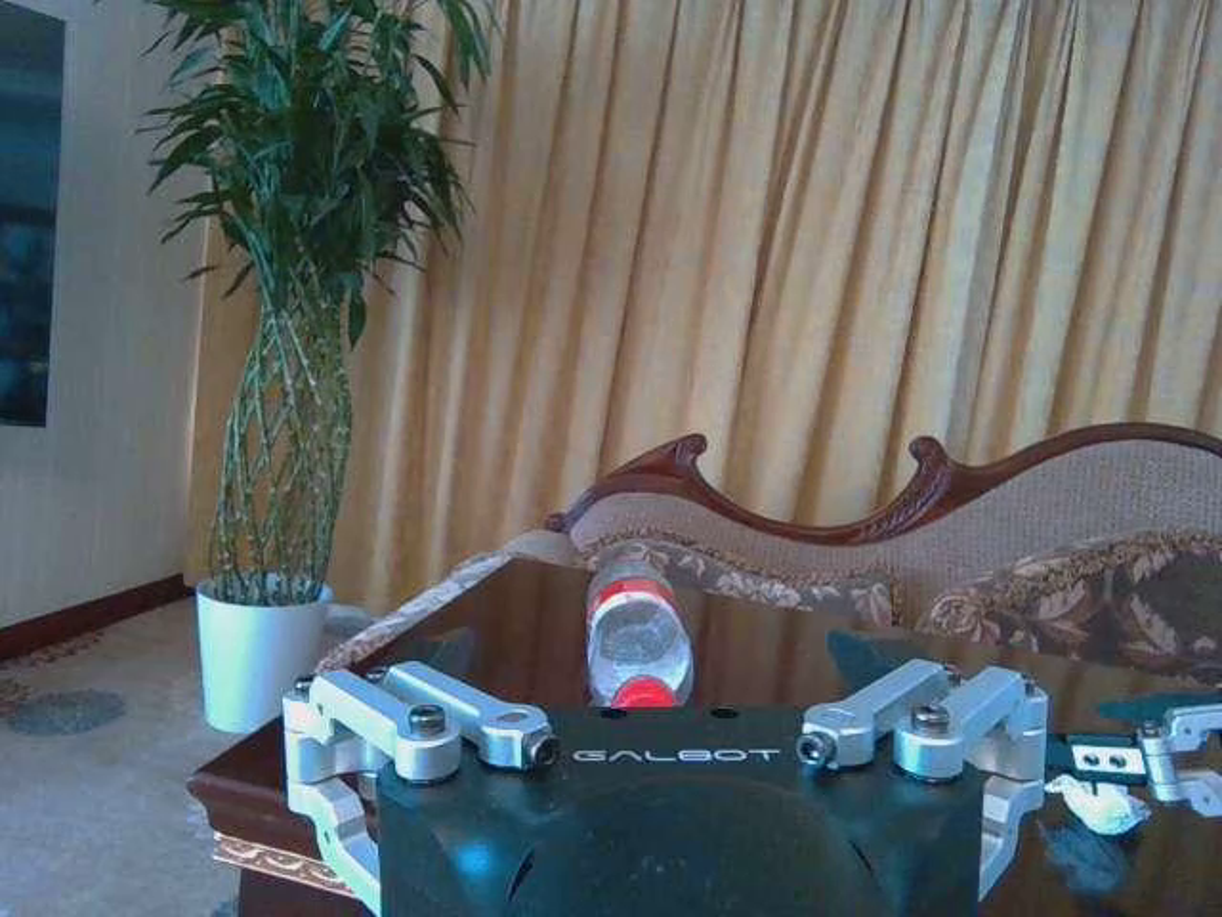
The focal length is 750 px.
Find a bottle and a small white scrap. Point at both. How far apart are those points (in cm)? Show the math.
Bottle: at (634, 627), depth ≈ 44.7 cm
Small white scrap: at (1106, 809), depth ≈ 38.3 cm
Offset in the image plane ≈ 25.4 cm
Depth offset = 44.7 − 38.3 = 6.4 cm
Straight-line distance = √(offset in the image plane² + depth offset²) = √(25.4² + 6.4²) = 26.2 cm
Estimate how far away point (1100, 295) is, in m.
2.21
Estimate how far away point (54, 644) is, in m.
2.20
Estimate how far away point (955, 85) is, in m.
2.20
